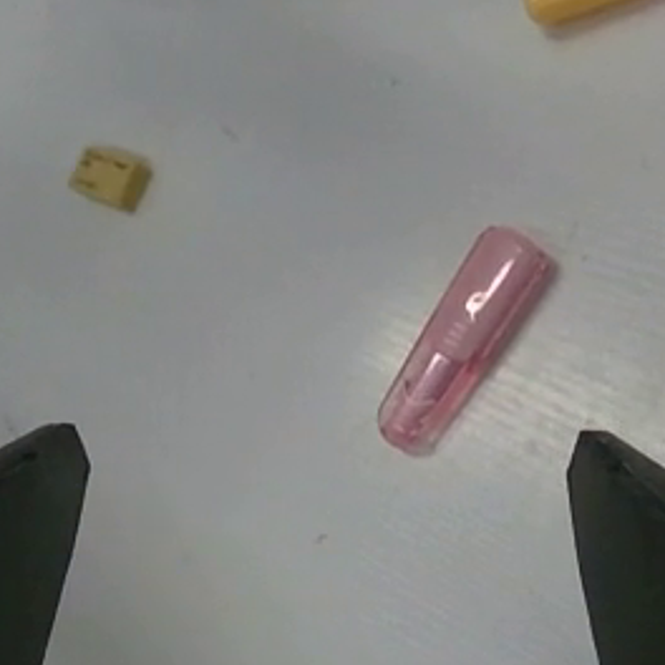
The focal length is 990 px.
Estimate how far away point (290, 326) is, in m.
0.384
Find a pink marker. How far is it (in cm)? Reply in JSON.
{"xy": [464, 336], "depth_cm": 33.9}
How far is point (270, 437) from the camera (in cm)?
37.6
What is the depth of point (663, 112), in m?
0.341
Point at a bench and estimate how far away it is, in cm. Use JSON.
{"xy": [162, 560], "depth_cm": 38.3}
